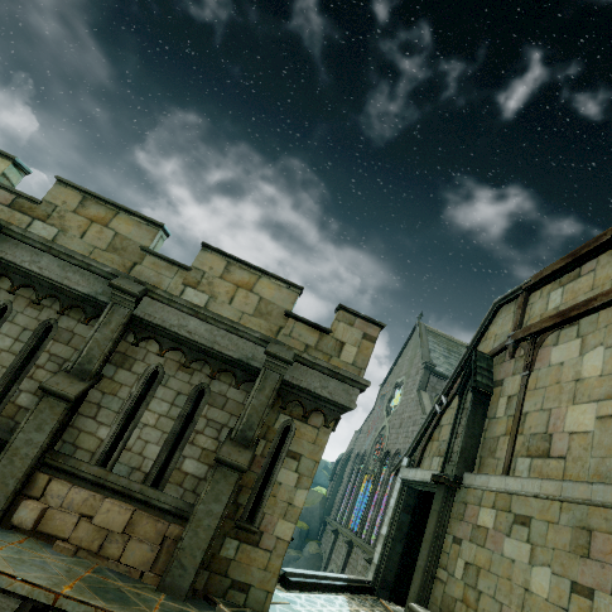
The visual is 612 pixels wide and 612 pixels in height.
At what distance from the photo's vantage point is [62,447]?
8109mm

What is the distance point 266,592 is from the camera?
764cm

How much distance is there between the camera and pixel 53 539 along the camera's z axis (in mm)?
7423

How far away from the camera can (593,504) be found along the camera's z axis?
6.10m

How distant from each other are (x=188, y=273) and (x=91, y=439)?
3969 mm

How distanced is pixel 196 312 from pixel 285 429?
191 inches

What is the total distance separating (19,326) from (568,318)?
39.7ft

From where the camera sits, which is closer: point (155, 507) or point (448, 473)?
point (155, 507)

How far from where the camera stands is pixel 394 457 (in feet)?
97.9

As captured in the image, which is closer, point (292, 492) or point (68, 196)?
point (292, 492)

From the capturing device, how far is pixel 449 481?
10.3 m

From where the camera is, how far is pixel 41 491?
7645 mm

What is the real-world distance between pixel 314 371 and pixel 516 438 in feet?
17.0

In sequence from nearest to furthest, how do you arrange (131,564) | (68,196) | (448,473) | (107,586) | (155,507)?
(107,586), (131,564), (155,507), (68,196), (448,473)

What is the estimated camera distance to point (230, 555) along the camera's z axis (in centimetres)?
781

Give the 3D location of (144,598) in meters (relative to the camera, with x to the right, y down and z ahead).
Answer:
(-2.62, 4.82, 6.57)

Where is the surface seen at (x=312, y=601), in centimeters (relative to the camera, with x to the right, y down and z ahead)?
(18, 726, 950)

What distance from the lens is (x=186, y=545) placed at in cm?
735

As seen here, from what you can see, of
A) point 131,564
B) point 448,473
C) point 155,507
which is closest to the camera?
point 131,564

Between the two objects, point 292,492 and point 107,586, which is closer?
point 107,586

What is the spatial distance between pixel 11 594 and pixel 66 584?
2.11ft

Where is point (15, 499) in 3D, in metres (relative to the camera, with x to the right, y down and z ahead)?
(-5.16, 3.49, 7.47)

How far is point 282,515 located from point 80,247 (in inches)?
285
